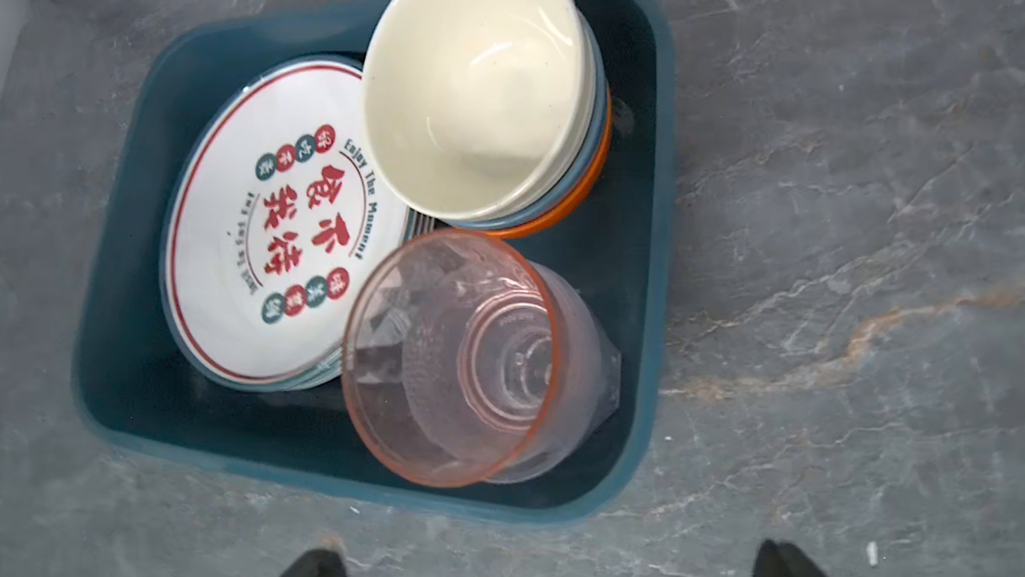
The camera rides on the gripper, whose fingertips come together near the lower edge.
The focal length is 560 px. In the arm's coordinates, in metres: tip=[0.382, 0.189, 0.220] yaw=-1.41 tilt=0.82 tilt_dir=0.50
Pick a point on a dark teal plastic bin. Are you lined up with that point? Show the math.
Dark teal plastic bin: at (118, 309)
Where the gripper would land if lowered straight down: (679, 478)
Error right in the image ≈ -0.339 m
Error up in the image ≈ 0.091 m
Image right, in the arm's axes = (cos(yaw), sin(yaw)) = (cos(-1.41), sin(-1.41)) = (0.160, -0.987)
Image up, in the arm's axes = (-sin(yaw), cos(yaw)) = (0.987, 0.160)
Move = error right * image right + error up * image up = -0.339 * (0.160, -0.987) + 0.091 * (0.987, 0.160) = (0.036, 0.349) m
Target = tip + move = (0.382, 0.189) + (0.036, 0.349) = (0.418, 0.538) m
Length of the move = sqrt(0.036^2 + 0.349^2) = 0.351 m
Lined up (within 0.02 m)? 0.351 >= 0.02, so no
